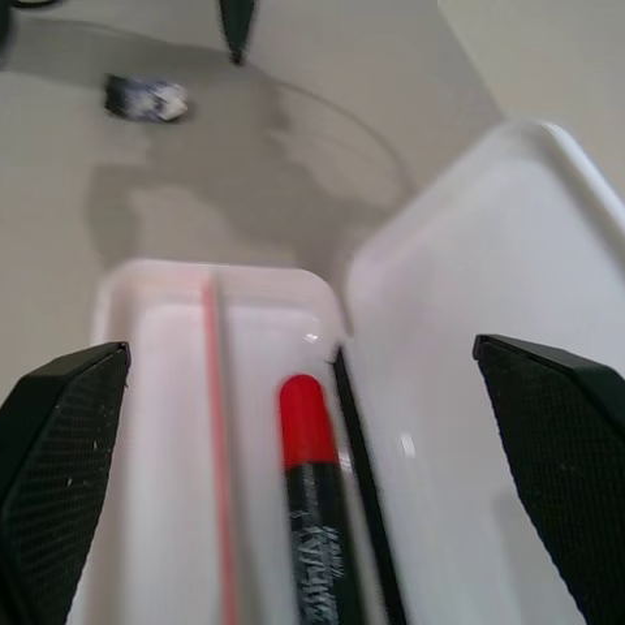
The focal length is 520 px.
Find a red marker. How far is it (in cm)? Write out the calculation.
Pixel: (320, 543)
Edge pixels: (289, 505), (342, 498)
Size in pixels = sqrt((342 - 289)^2 + (505 - 498)^2) = 53 px
Physical size ≈ 1.5 cm
Depth = focal length * physical size / size in pixels = 520 * 1.5 / 53 = 14.7 cm
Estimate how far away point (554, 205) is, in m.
0.147
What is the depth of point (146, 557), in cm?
13.3
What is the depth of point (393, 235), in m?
0.194
